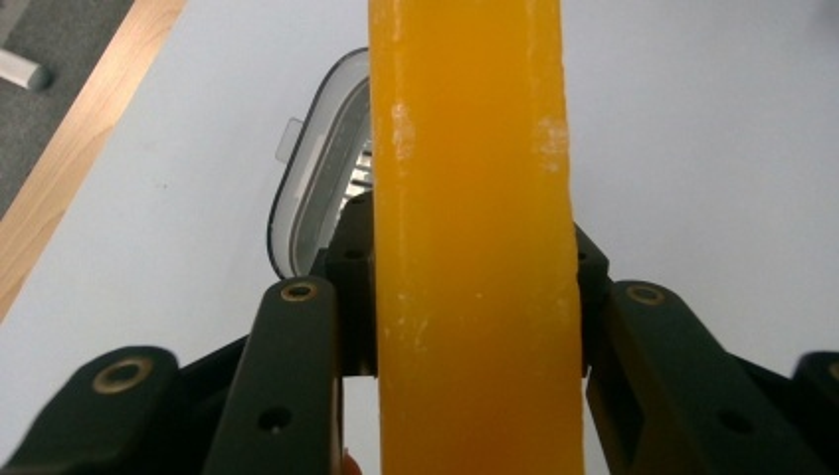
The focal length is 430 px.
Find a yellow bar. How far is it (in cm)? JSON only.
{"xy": [475, 246], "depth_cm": 7.3}
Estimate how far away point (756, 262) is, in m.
0.213
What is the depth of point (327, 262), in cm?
8.3
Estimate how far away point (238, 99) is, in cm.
27.2
